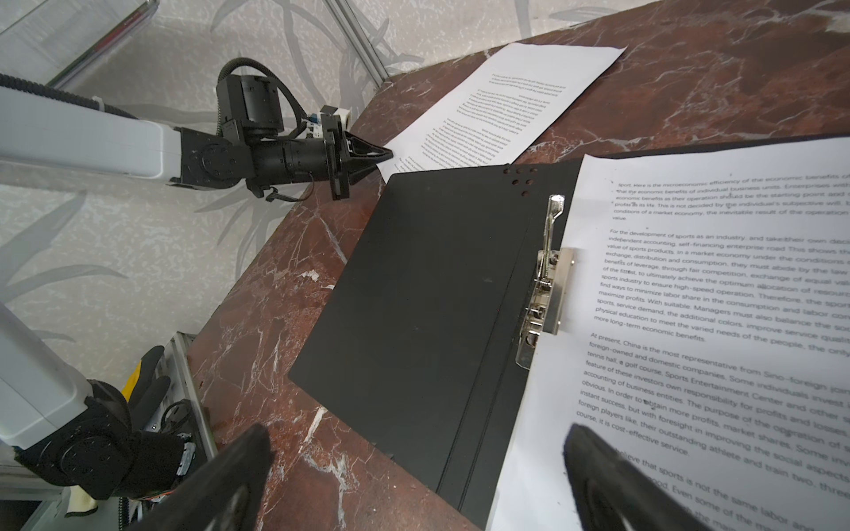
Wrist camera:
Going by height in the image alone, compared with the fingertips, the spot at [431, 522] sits lower.
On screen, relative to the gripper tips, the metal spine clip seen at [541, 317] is higher.
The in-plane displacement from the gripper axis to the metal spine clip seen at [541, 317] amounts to 10.4 cm to the right and 5.4 cm down.
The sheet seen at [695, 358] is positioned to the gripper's right.
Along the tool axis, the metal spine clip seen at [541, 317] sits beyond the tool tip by 13.4 cm.
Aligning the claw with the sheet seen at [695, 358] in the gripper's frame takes 17.3 cm to the right and 4.1 cm down.
